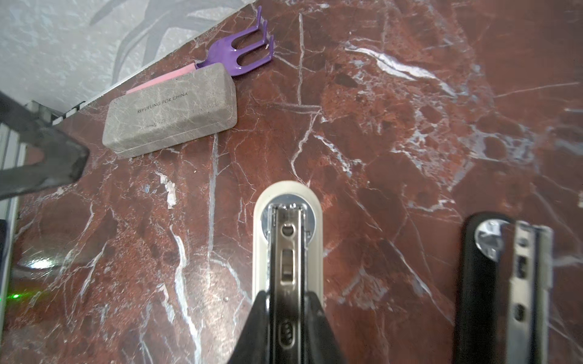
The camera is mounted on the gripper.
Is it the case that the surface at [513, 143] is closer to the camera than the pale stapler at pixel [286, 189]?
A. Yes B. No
B
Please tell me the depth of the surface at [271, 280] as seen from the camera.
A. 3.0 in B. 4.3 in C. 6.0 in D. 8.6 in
A
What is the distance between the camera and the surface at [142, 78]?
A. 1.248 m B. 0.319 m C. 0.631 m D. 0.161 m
B
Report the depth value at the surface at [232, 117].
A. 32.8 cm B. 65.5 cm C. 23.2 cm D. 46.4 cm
C
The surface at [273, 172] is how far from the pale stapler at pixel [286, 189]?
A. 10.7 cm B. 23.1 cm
A
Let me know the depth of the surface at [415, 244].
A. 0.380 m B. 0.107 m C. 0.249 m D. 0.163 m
D
